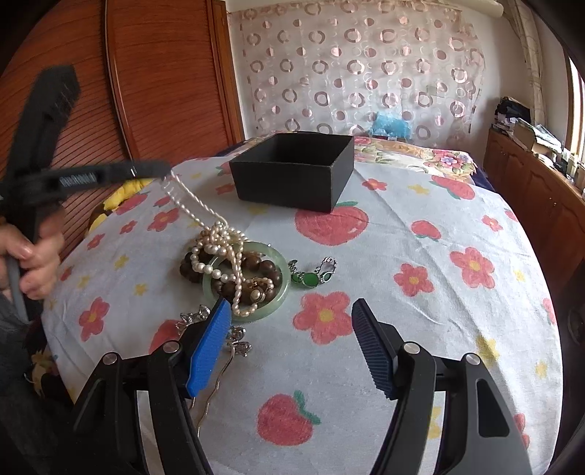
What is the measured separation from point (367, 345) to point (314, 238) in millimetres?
142

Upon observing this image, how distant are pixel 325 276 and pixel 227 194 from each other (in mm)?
202

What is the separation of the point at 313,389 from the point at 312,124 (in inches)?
88.10

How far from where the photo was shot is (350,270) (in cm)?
18.4

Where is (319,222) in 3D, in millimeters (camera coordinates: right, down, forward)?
(29, -26, 238)

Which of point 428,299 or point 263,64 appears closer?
point 428,299

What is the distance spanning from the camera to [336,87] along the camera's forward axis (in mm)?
1624

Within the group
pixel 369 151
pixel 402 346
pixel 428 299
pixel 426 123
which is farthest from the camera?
pixel 426 123

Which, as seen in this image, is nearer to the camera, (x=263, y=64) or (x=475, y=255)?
(x=475, y=255)

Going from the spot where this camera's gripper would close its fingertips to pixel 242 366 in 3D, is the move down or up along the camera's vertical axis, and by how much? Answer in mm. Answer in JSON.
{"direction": "down", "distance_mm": 43}

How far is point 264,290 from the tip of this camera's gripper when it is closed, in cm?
4.1

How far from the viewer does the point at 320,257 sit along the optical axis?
0.199 meters

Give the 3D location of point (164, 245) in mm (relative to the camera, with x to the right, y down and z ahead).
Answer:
(-152, -1, 240)

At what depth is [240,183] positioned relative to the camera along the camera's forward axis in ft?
0.883

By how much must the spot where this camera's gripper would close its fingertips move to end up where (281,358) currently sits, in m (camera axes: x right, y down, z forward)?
(-0.008, 0.037, 0.005)

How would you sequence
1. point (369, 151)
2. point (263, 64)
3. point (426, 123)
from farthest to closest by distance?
point (263, 64), point (426, 123), point (369, 151)

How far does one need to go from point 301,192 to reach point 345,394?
197 millimetres

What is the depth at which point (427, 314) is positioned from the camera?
0.142 meters

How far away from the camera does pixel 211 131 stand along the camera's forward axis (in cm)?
115.2

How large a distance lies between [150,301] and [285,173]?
189mm

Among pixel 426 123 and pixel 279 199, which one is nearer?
pixel 279 199

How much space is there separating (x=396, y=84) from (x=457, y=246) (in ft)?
6.557

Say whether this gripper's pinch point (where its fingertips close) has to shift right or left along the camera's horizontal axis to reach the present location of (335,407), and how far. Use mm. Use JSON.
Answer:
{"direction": "right", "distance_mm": 25}

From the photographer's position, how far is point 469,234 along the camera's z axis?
197mm

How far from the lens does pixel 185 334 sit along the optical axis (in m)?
0.082

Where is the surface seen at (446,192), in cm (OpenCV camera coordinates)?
(22.4, -7.8, 26.3)

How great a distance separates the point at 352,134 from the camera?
6.182 feet
